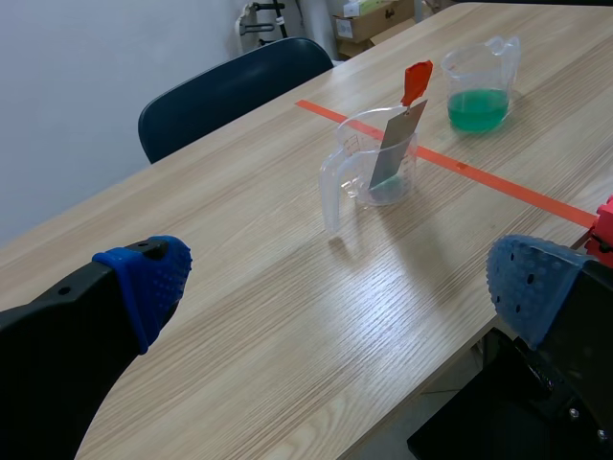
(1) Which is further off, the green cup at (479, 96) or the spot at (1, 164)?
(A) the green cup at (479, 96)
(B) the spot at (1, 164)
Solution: B
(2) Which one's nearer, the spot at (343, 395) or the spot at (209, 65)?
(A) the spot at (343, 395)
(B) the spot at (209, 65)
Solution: A
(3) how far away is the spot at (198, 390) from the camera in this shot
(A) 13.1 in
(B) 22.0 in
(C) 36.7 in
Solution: A
